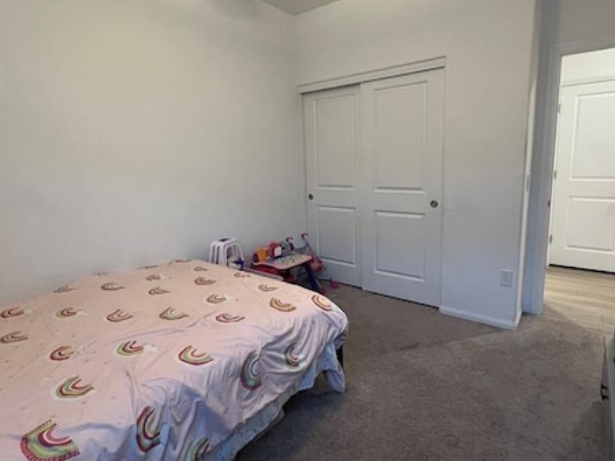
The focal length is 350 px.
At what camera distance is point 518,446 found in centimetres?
163

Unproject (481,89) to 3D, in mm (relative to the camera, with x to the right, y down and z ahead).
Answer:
(1245, -1018, 2502)

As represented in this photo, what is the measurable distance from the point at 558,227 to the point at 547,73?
2.15 metres

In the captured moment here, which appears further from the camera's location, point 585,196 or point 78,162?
point 585,196

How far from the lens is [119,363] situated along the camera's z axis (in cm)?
128

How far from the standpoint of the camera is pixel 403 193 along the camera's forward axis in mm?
3056

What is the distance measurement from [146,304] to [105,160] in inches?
41.8

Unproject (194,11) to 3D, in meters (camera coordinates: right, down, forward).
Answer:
(-0.86, -1.68, 2.61)

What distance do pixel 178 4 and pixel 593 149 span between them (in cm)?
424

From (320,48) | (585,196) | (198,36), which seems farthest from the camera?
(585,196)

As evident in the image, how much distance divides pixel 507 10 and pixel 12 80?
3.05 meters

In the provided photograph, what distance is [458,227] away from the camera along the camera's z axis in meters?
2.79

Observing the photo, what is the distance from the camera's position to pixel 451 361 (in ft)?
7.49

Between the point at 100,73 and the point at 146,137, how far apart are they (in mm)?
470

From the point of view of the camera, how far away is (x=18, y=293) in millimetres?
1995

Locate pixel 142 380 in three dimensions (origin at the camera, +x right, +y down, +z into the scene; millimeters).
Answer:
(-543, 489, 1189)

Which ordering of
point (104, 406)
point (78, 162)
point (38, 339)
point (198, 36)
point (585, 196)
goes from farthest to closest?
1. point (585, 196)
2. point (198, 36)
3. point (78, 162)
4. point (38, 339)
5. point (104, 406)

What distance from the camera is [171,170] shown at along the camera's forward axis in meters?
2.61

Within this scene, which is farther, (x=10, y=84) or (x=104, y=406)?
(x=10, y=84)

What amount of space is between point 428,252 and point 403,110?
121 centimetres

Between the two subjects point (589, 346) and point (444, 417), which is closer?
point (444, 417)

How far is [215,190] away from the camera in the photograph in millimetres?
2927

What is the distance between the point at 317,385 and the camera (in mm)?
2097
